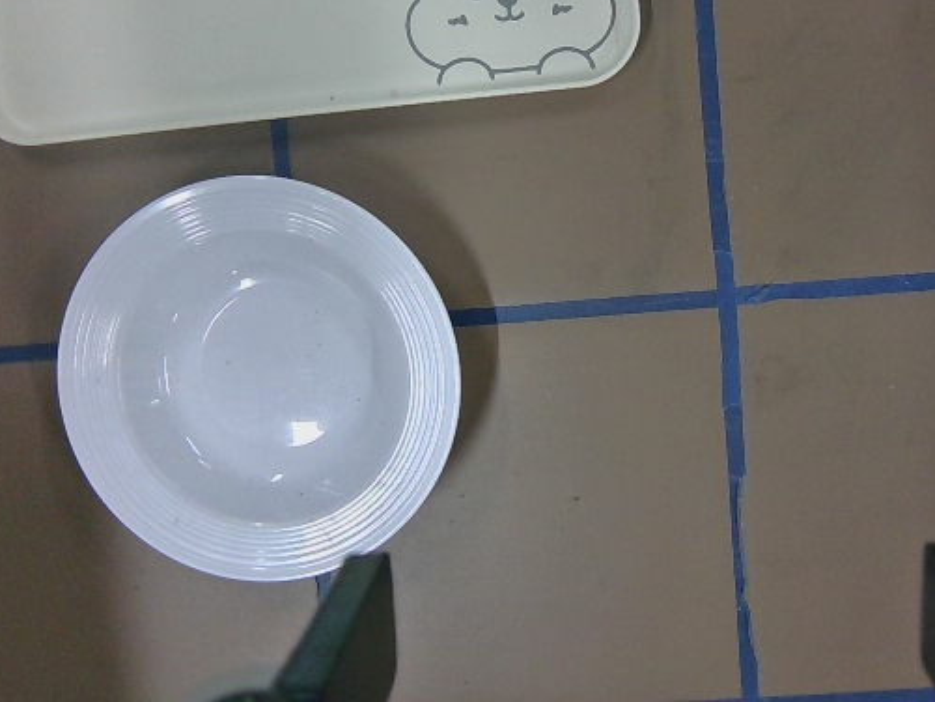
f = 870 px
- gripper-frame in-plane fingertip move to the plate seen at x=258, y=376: left by 8 inches and down by 2 inches
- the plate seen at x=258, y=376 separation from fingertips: 16 inches
